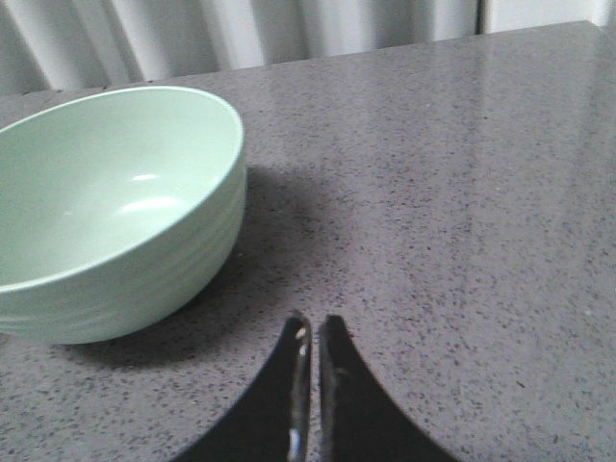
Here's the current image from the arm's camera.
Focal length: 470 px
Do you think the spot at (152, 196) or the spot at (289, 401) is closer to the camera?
the spot at (289, 401)

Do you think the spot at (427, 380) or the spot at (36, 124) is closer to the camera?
the spot at (427, 380)

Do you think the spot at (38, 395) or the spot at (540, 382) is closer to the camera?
the spot at (540, 382)

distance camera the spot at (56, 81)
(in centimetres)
~65.2cm

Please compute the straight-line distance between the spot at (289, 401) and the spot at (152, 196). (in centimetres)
~31.8cm

